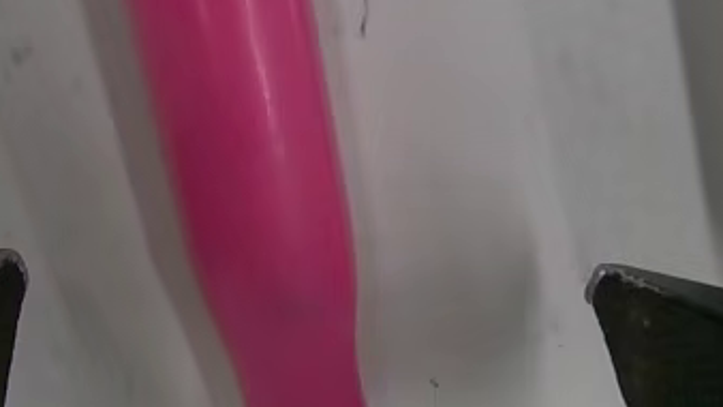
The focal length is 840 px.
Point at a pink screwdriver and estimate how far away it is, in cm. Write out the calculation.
Location: (240, 136)
Endpoints: (191, 260), (352, 229)
Apparent size = sqrt((352 - 191)**2 + (260 - 229)**2) = 164 px
True size ~ 1.9 cm
Distance from the camera = focal length * true size / apparent size = 840 * 1.9 / 164 = 9.7 cm
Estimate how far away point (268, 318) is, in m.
0.10
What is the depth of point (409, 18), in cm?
9.9
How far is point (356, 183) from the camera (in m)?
0.10
